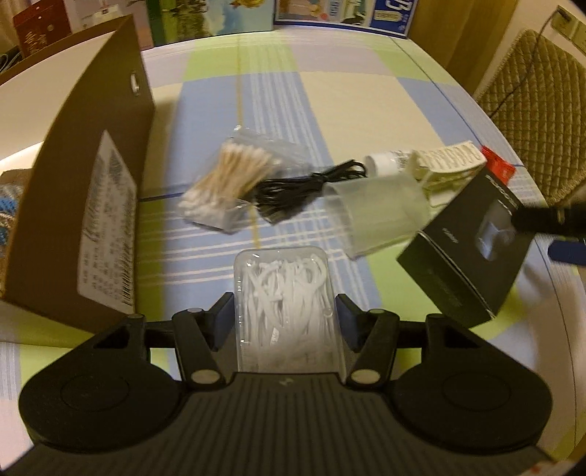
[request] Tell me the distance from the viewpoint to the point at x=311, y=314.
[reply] Approximately 13.3 cm
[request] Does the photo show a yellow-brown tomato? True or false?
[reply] False
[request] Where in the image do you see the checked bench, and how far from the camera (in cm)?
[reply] No checked bench visible
